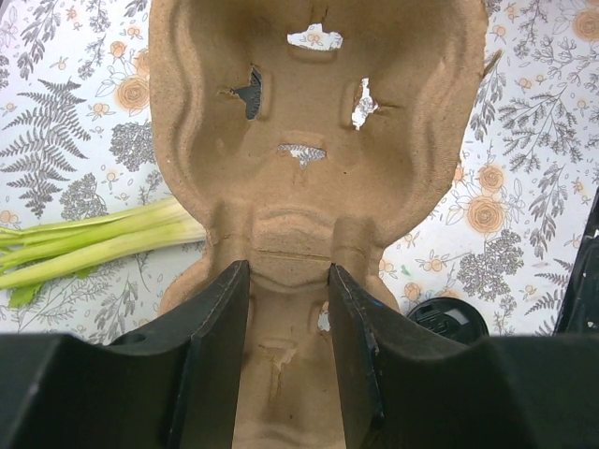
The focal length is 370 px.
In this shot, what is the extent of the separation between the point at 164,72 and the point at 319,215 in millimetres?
72

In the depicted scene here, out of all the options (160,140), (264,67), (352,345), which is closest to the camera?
(352,345)

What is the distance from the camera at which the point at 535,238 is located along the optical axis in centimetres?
39.5

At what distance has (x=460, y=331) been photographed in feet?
1.24

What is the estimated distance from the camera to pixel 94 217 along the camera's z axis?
379mm

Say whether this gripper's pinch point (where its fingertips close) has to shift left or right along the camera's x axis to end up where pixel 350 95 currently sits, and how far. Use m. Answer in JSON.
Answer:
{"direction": "right", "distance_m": 0.026}

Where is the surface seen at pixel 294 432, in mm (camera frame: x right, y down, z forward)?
(1, 99, 177)

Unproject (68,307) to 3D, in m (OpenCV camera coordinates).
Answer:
(-0.237, 0.084, 0.385)

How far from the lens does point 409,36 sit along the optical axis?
12.8 centimetres

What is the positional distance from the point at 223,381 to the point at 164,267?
1.051 feet

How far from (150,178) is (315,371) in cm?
29.8

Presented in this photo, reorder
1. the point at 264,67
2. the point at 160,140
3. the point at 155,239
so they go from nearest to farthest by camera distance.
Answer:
the point at 160,140 → the point at 264,67 → the point at 155,239

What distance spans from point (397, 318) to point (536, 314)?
0.39 m

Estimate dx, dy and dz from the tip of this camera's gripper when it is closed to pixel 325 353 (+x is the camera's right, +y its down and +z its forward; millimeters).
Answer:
(19, 47, 42)

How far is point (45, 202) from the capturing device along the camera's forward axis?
39.7cm

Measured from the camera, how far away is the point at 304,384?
18.6 cm

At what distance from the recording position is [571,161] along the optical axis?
404 mm

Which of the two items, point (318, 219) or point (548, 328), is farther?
point (548, 328)

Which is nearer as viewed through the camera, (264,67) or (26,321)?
(264,67)

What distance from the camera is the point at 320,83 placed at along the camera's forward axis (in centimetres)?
15.6

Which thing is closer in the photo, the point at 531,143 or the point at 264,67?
the point at 264,67

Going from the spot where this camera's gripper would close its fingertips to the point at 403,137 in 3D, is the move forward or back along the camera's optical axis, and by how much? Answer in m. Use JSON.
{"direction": "back", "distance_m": 0.019}

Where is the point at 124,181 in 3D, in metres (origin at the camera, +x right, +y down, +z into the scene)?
(-0.183, -0.051, 0.399)

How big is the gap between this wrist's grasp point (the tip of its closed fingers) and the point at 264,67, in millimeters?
86

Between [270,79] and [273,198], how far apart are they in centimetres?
5.3

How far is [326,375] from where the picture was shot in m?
0.19

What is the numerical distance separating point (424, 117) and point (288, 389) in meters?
0.14
